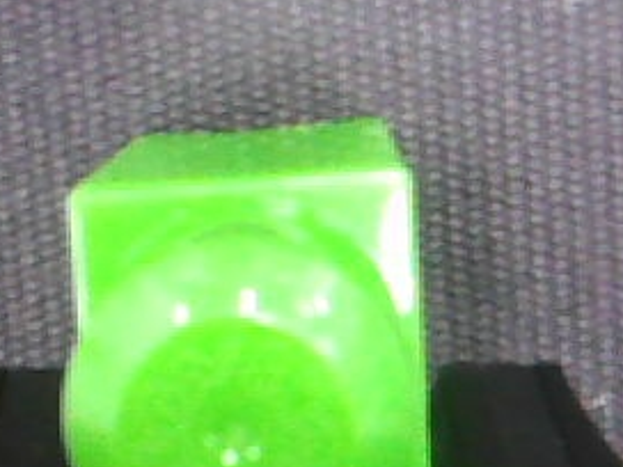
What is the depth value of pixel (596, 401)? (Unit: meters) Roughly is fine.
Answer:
I'd say 0.13 meters.
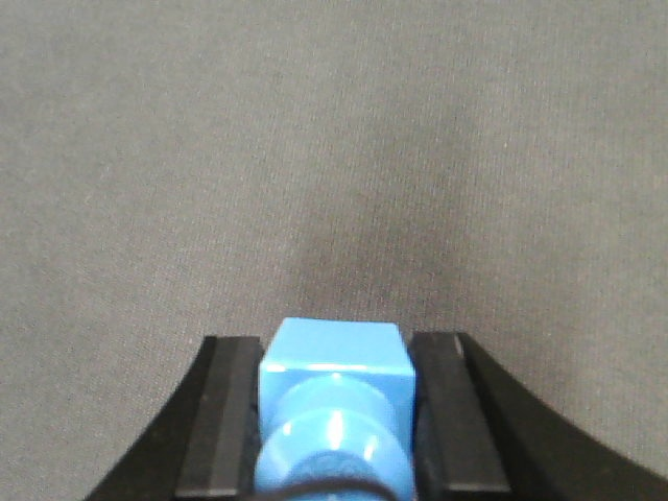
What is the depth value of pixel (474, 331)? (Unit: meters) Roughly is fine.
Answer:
I'd say 0.26 meters.
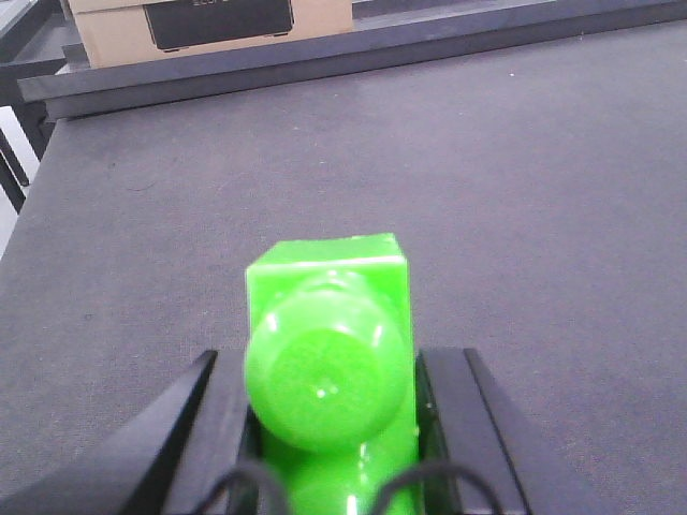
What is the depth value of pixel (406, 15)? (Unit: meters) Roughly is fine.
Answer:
I'd say 1.12 meters.
